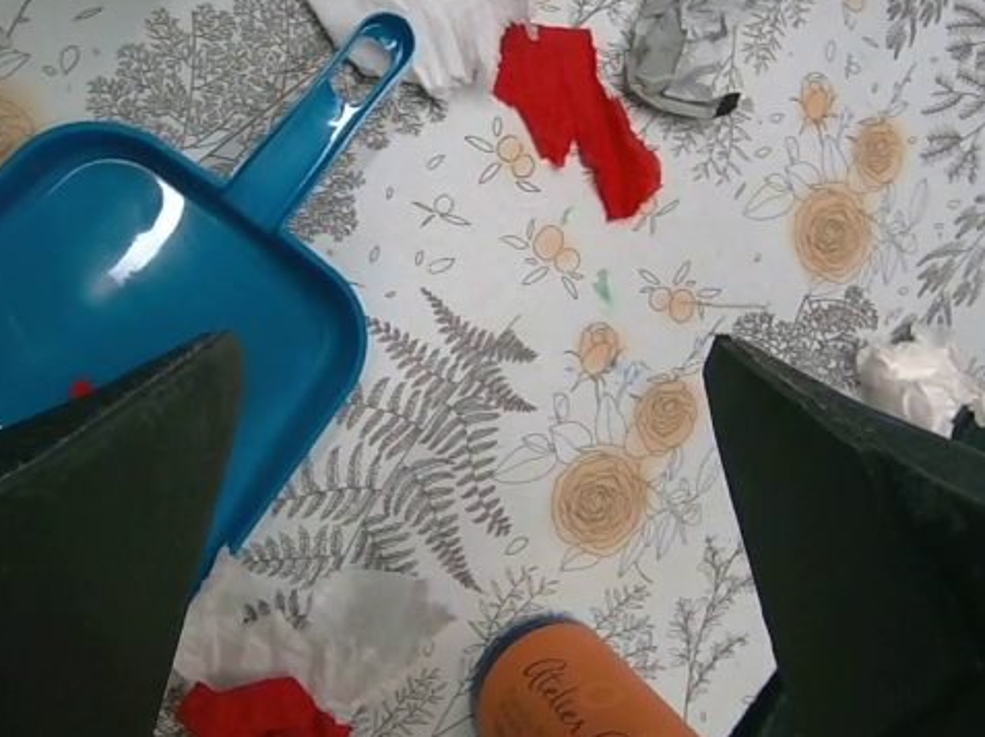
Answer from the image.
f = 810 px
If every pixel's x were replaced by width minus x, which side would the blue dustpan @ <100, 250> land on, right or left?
Right
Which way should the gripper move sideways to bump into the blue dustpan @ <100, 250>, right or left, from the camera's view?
Left
